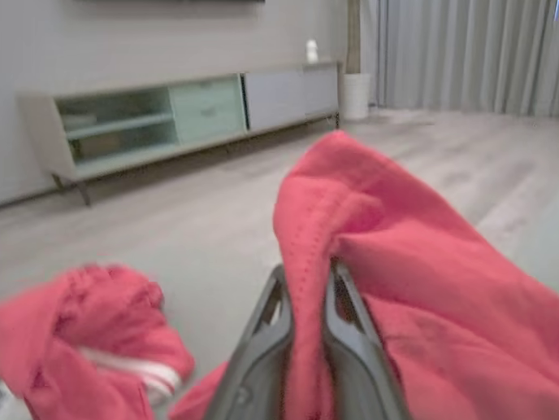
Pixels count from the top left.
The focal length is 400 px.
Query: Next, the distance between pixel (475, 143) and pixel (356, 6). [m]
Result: About 1.457 m.
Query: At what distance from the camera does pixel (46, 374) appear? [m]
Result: Roughly 0.259 m.
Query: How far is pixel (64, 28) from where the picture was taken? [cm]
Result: 197.3 cm.
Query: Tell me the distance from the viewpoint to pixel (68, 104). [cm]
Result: Estimated at 188.1 cm.
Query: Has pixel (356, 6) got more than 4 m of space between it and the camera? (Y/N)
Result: N
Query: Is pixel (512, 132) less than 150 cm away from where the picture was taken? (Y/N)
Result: N
